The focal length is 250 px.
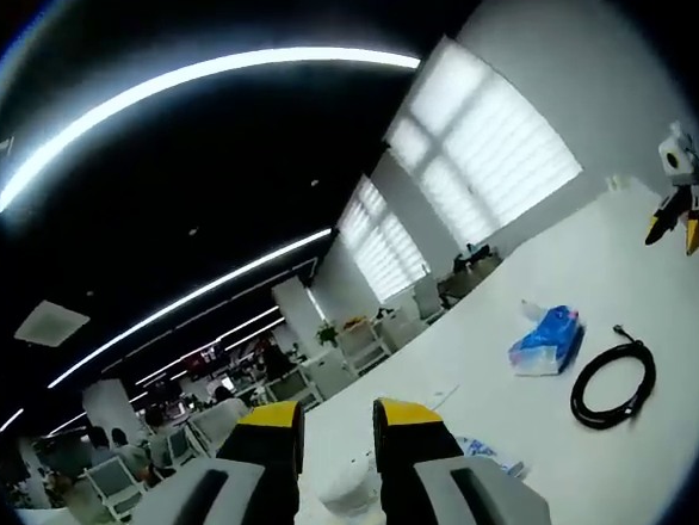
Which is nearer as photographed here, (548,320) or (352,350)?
(548,320)

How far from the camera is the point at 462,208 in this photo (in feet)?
8.062

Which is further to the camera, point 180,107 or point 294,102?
point 294,102

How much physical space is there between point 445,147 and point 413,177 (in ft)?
2.018

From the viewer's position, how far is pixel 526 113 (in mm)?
1452

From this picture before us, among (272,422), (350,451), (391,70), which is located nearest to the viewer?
(272,422)

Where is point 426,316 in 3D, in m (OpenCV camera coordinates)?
(0.883, 0.611, 2.756)

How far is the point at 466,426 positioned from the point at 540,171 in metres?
2.190

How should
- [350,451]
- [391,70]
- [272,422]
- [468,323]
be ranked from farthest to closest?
[391,70]
[468,323]
[350,451]
[272,422]

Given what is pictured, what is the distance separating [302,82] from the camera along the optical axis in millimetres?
1848

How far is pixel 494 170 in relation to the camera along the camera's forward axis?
197.4cm

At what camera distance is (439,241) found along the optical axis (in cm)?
289.5

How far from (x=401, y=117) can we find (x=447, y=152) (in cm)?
74.1

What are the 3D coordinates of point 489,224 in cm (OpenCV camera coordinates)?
(140.5, -40.1, 224.5)

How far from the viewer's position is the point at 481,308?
0.892 metres

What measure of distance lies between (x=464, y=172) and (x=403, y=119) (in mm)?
968

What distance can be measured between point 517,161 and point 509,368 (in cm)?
210.4

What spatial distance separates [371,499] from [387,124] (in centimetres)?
339.8

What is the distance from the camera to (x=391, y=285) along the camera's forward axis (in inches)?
159.12

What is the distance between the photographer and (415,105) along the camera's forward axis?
2.352 metres

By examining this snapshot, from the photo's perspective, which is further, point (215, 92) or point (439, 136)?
point (439, 136)

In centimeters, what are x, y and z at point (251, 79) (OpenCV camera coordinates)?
(-77.2, -150.4, 153.1)

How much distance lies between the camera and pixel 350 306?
17.346ft
